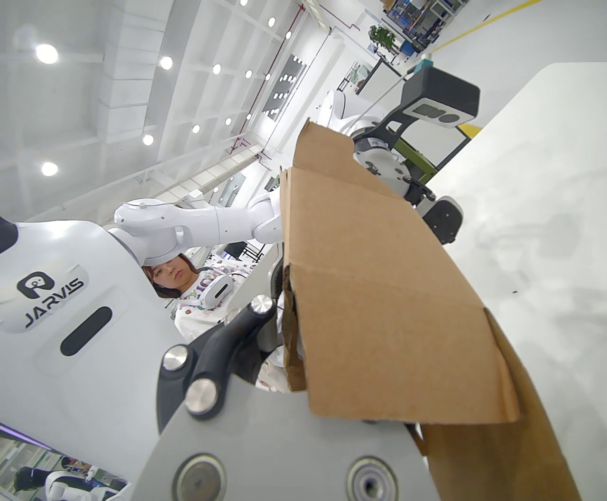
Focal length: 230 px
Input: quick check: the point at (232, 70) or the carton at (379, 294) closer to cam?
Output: carton at (379, 294)
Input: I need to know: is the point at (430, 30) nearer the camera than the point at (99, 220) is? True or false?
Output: True
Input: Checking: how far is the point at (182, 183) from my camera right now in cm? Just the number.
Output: 571
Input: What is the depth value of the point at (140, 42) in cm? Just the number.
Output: 354
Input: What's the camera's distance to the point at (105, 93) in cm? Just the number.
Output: 367
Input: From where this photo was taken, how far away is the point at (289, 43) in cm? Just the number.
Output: 550
